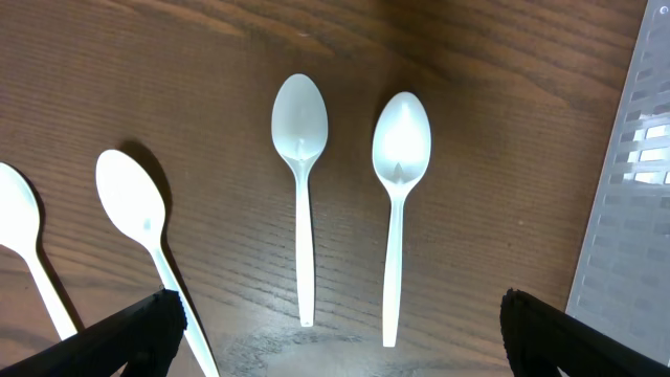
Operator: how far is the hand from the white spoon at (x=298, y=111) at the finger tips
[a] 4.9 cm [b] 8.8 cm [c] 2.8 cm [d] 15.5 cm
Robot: d
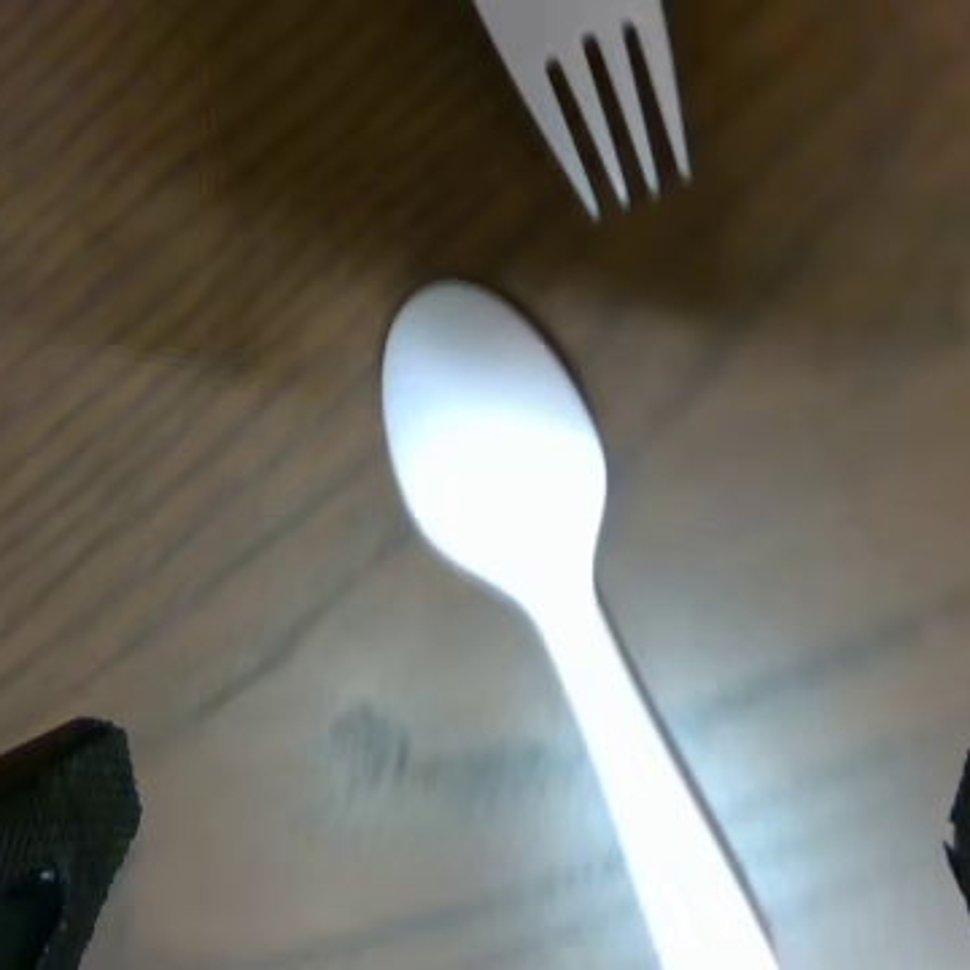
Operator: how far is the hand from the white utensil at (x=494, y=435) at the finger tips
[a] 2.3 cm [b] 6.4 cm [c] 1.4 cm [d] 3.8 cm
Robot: b
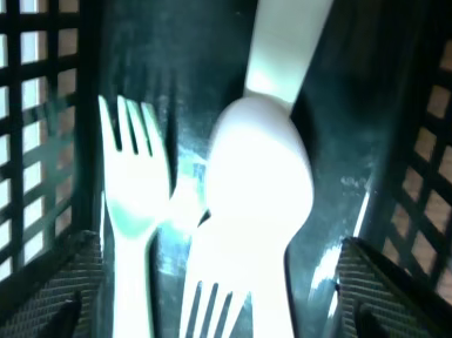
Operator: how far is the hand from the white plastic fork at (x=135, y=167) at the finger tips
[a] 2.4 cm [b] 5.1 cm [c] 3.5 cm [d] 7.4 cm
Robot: b
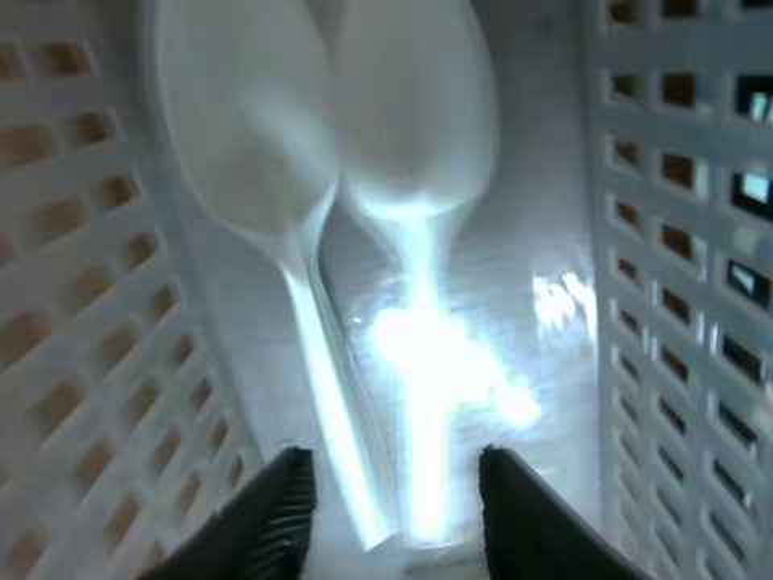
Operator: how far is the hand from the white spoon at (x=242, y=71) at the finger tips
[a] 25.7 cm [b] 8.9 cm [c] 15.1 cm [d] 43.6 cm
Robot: b
